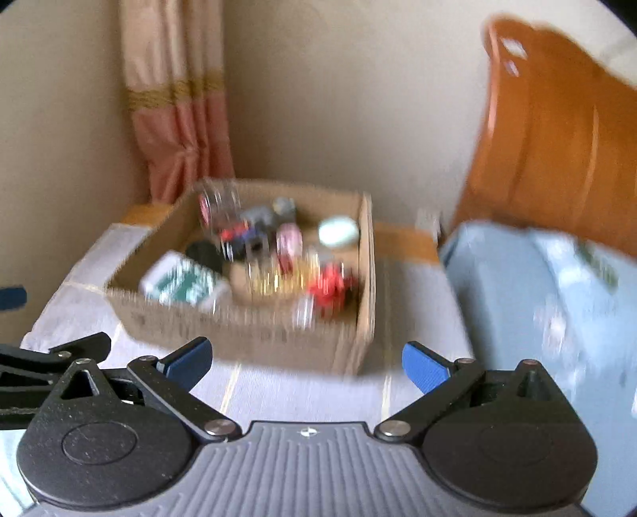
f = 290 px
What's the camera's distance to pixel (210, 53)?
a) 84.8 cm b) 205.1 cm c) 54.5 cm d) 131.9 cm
c) 54.5 cm
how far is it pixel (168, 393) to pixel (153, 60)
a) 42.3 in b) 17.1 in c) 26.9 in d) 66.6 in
c) 26.9 in
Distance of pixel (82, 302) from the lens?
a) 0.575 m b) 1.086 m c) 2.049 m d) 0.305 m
d) 0.305 m
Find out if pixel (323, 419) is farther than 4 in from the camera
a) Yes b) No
a) Yes
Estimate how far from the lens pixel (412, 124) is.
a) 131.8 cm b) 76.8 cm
b) 76.8 cm
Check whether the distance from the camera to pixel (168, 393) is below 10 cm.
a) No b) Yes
b) Yes
